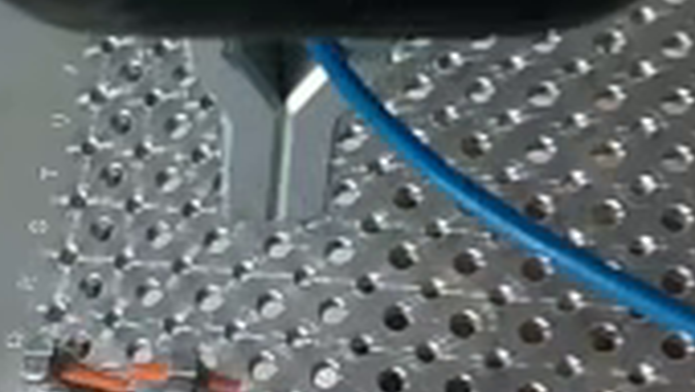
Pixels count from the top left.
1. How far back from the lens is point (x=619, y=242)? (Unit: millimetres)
Close to 395 mm.
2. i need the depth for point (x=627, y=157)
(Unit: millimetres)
The camera is 405 mm from point (x=627, y=157).
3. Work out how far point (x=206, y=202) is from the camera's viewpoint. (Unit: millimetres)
It's roughly 409 mm from the lens.
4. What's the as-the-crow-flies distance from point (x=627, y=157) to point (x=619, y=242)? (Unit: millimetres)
I'd say 28 mm.
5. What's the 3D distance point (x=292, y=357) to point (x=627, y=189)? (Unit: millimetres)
116 mm or so.
